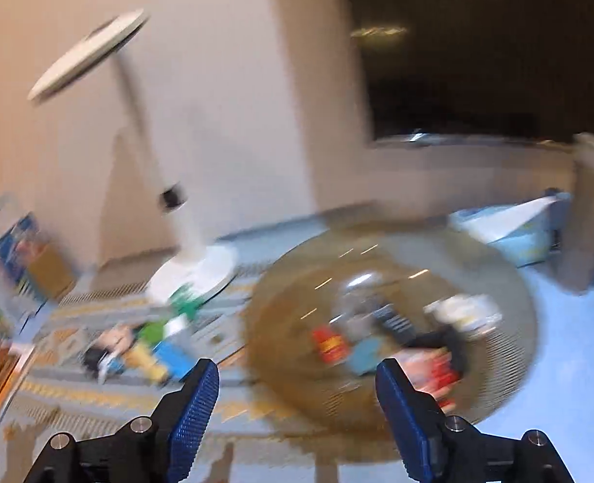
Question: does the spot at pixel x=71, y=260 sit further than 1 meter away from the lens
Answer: No.

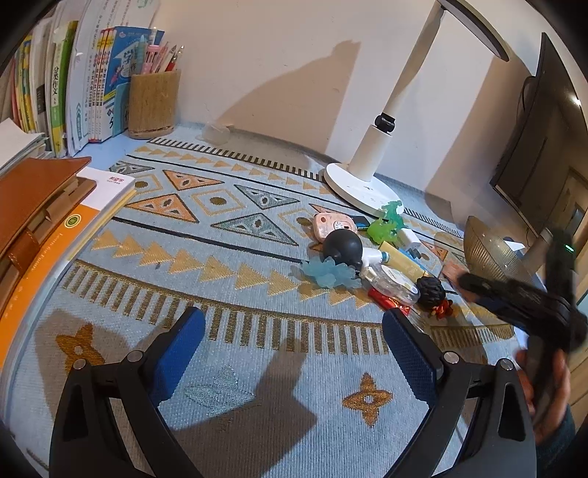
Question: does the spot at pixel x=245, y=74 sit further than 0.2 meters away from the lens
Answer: Yes.

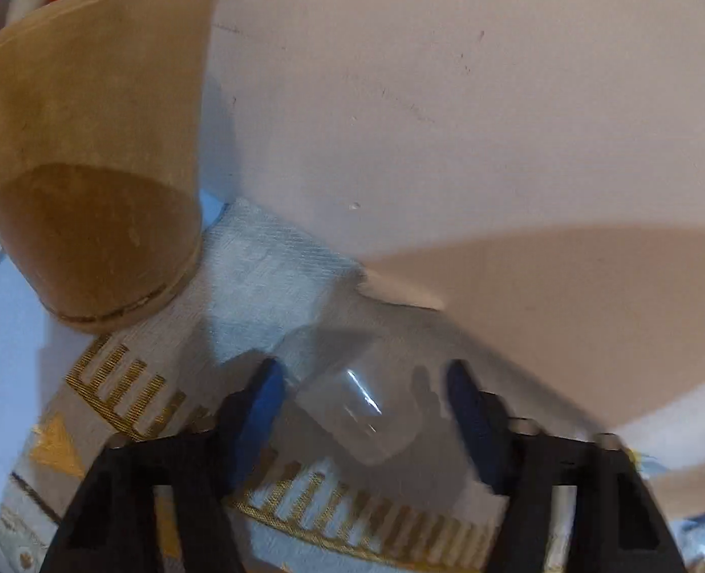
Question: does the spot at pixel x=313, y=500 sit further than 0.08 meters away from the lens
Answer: Yes.

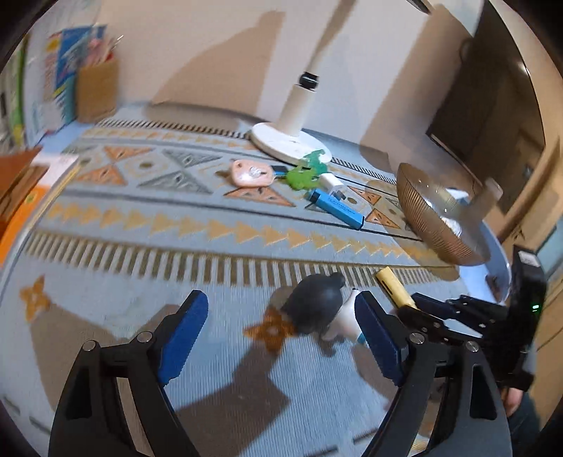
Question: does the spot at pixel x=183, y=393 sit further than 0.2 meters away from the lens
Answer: No.

